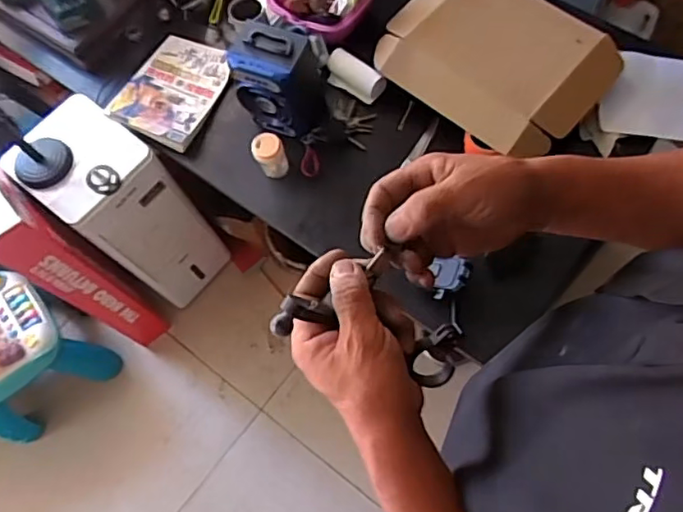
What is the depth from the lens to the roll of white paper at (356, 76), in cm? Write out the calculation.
Edges: (327, 57), (383, 92)
Actual size across the line of sight ≈ 13.7 cm
Apparent size = √((383 - 327)² + (92 - 57)²) = 66 px
Focal length ≈ 580 px
Depth = focal length × actual size / apparent size = 580 × 13.7 / 66 = 120.4 cm
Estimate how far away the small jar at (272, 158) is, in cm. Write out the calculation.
Edges: (262, 132), (277, 179)
Actual size across the line of sight ≈ 9.8 cm
Apparent size = √((277 - 262)² + (179 - 132)²) = 49 px
Depth = focal length × actual size / apparent size = 580 × 9.8 / 49 = 116.0 cm
